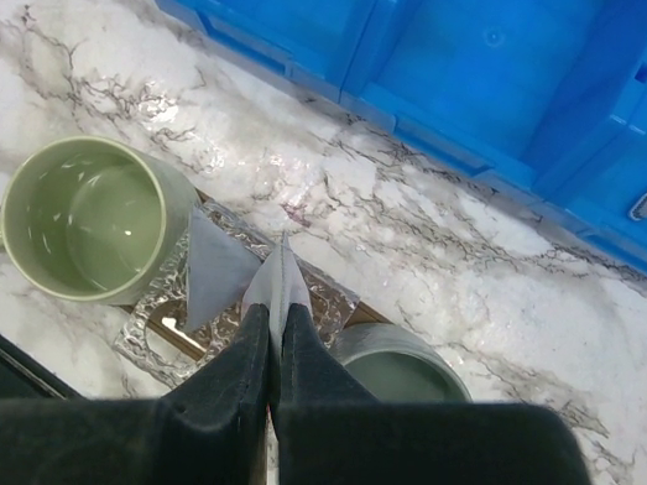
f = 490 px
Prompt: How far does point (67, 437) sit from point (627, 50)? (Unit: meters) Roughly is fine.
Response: About 0.35 meters

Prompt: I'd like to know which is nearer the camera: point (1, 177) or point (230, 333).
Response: Point (230, 333)

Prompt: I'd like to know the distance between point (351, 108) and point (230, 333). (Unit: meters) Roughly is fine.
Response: About 0.18 meters

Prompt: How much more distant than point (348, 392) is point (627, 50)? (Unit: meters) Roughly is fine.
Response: About 0.21 meters

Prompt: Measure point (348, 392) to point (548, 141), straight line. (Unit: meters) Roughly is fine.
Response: About 0.31 meters

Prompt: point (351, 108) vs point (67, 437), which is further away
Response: Point (351, 108)

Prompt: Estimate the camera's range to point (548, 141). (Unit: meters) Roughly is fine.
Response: About 0.33 meters

